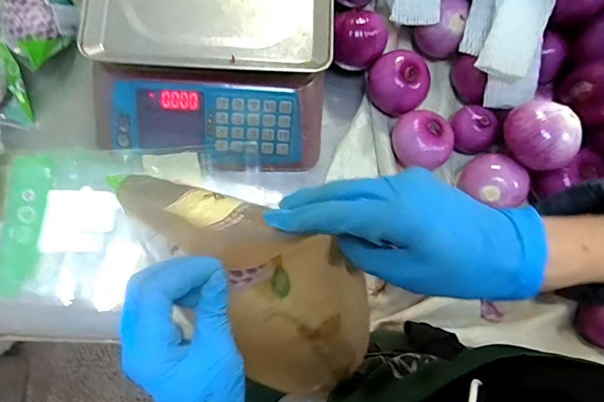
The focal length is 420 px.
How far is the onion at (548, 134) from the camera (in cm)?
55.7
